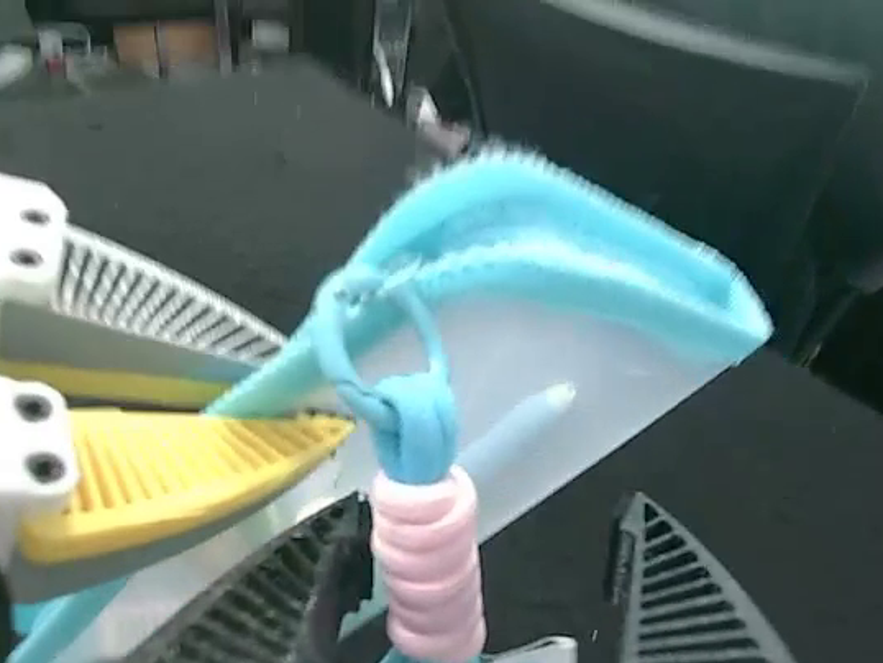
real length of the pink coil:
30 millimeters
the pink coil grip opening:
17 millimeters
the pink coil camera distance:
119 millimeters
